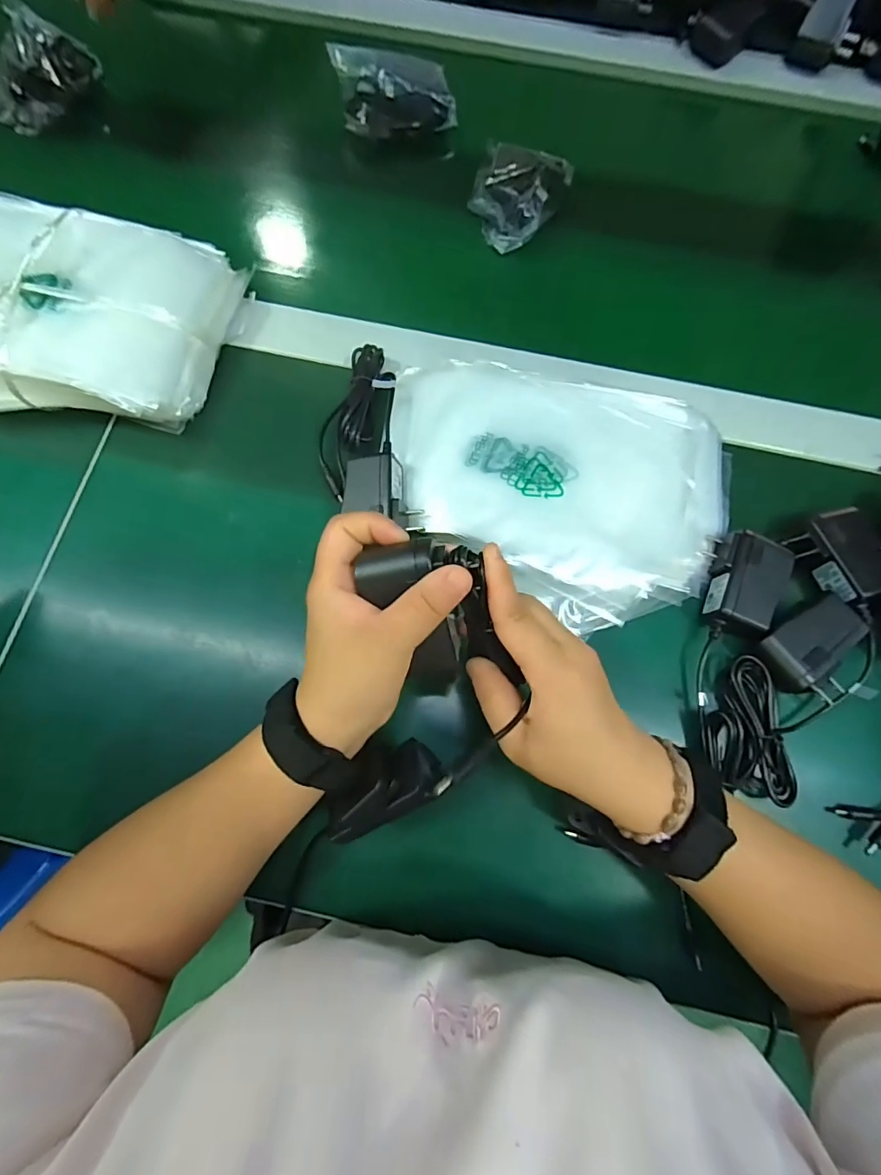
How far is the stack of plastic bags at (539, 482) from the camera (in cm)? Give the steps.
Endpoints: (399, 500), (728, 500)
True size ≈ 24.8 cm
Size in the image = 728 − 399 = 329 px
Focal length ≈ 480 px
Distance from the camera = focal length × true size / size in the image = 480 × 24.8 / 329 = 36.2 cm
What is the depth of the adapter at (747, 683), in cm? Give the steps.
Endpoints: (745, 531), (747, 796)
True size ≈ 18.7 cm
Size in the image = √((747 − 745)² + (796 − 531)²) = 265 px
Distance from the camera = focal length × true size / size in the image = 480 × 18.7 / 265 = 33.9 cm
